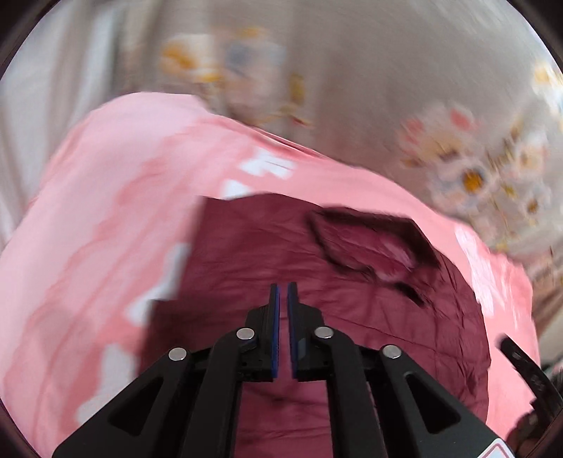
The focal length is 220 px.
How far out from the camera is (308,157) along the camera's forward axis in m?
0.471

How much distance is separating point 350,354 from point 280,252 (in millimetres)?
217

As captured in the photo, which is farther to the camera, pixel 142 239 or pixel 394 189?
pixel 394 189

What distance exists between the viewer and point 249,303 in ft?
0.729

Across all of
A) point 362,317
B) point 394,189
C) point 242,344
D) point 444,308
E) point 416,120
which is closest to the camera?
point 242,344

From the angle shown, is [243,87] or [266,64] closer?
[266,64]

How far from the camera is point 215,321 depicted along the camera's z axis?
198 mm

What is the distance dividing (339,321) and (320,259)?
8.9cm

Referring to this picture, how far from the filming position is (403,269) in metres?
0.322

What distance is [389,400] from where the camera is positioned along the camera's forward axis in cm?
4.7

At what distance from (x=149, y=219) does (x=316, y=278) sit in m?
0.242

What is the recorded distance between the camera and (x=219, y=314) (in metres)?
0.205

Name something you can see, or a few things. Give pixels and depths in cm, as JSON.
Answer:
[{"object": "dark maroon garment", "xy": [352, 307], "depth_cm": 25.3}, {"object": "pink cloth", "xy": [99, 218], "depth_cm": 23.3}, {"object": "grey floral bedsheet", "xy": [352, 70], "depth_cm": 29.4}]

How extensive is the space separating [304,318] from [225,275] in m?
0.165

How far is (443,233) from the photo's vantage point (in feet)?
1.456

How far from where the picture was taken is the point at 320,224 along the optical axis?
30.9 centimetres

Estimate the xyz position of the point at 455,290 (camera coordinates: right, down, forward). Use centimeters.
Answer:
(32.2, 10.0, 30.2)

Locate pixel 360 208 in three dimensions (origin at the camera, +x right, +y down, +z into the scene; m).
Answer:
(0.147, -0.052, 0.395)
